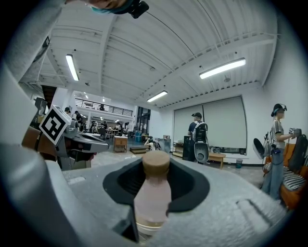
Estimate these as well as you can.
closest to cam between the point at <114, 65> and the point at <173, 98>?
Options: the point at <173, 98> | the point at <114, 65>
the point at <114, 65>
Tell me the distance from the camera to the point at <173, 69>.
Options: 8.9 feet | 6.1 feet
6.1 feet
Let me know the depth of the point at <210, 119>.
Options: 9.2 feet | 5.7 feet | 23.5 feet | 14.7 feet
9.2 feet
Can you tell how far the point at <113, 84> is from the camera?
Options: 2.9 feet | 8.7 feet | 5.0 feet | 15.2 feet
8.7 feet
What is the Euclidean distance between the point at <173, 98> and the point at <144, 69>?
Options: 7.3 feet | 14.7 feet | 29.7 feet | 3.6 feet
7.3 feet
what is distance of the point at <144, 69> to the camera
Options: 44.4 feet | 23.2 feet | 12.1 feet | 6.3 feet
6.3 feet
What is the depth value of the point at <176, 114>?
Options: 8.8 feet | 14.3 feet | 23.3 feet | 38.0 feet
14.3 feet
Could you tell me how far apart the point at <176, 114> and the point at <113, 84> really are?
Options: 7.3 feet | 12.1 feet
12.1 feet
